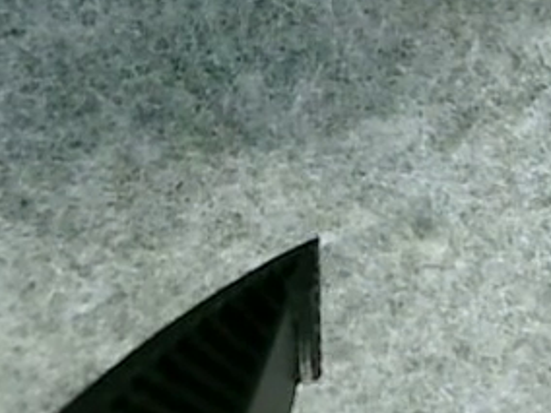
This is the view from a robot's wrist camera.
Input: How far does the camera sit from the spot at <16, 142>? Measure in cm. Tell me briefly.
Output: Looks like 14.1 cm.
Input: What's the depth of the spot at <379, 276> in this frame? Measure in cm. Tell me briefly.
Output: Close to 15.1 cm.
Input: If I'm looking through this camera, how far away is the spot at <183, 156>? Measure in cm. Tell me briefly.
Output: Around 14.5 cm.
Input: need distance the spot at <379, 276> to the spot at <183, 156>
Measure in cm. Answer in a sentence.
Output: I'd say 3.9 cm.
